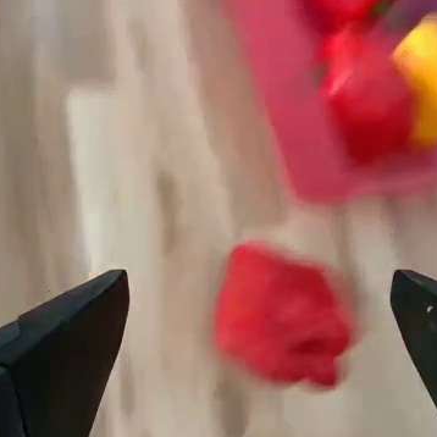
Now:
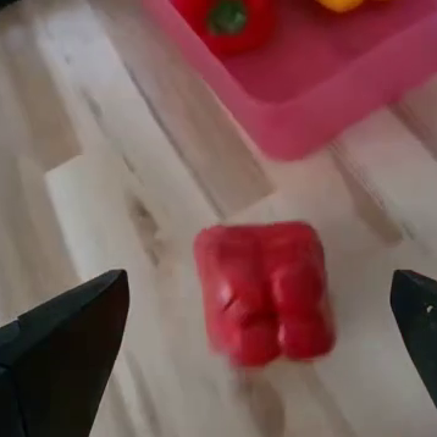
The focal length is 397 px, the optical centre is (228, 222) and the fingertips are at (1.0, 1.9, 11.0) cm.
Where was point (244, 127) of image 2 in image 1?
[286, 158]
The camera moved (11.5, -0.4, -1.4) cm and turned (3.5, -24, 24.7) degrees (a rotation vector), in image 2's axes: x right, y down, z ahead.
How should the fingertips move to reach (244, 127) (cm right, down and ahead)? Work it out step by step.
Match in image 1: (286, 158)
Lens distortion: small
With the camera's turn undone = (286, 158) rotated by (-3.5, 24, -24.7) degrees = (437, 115)
Shift in x = 437 - 244 = 193 px
Pixels from centre = 437 - 228 = 209 px
Depth = (focal length * move right - pixels from centre * move ahead) / shift = (397 * 11.5 - 209 * (-1.4)) / 193 = (4565.5 - (-292.6)) / 193 = 4858.1 / 193 = 25.2 cm
Right of the camera = (x - centre x) * depth / focal length = (244 - 228) * 25.2 / 397 = 1.0 cm
Down from the camera = (y - centre y) * depth / focal length = (127 - 222) * 25.2 / 397 = -6.0 cm
From the fingertips = (right, down, depth) - fingertips = (1.0, -6.0, 25.2) - (1.0, 1.9, 11.0) = (0.0, -7.9, 14.2) cm
Between the fingers? no
